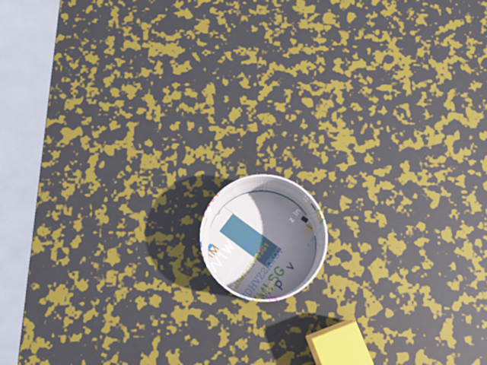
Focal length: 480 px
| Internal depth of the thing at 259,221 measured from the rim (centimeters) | 4.9 cm |
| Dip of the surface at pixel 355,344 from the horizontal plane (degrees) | 0° |
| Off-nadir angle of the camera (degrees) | 15° |
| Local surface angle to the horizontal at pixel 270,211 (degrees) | 0° |
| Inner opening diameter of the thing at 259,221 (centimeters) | 9.7 cm |
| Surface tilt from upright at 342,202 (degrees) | 90° |
